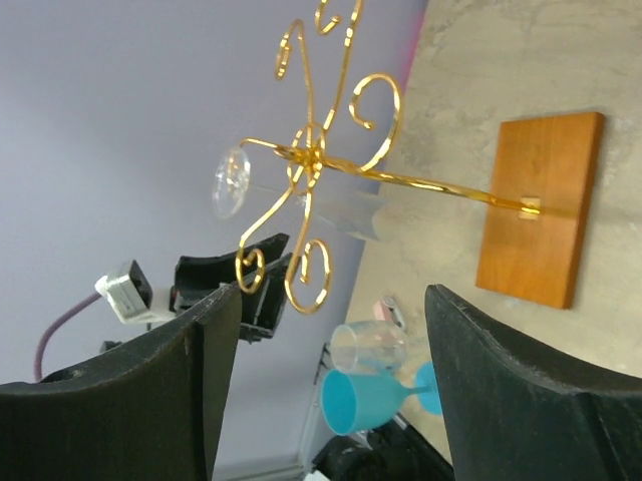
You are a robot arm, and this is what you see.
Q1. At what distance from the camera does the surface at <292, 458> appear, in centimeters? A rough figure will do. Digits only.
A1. 95

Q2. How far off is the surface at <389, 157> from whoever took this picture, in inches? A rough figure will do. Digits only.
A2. 30

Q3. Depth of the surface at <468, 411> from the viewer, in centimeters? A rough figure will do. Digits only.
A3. 10

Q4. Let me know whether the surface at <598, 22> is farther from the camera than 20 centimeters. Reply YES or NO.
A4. YES.

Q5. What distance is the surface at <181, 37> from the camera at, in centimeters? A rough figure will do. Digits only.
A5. 60

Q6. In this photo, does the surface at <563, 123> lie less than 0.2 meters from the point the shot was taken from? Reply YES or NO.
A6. NO.

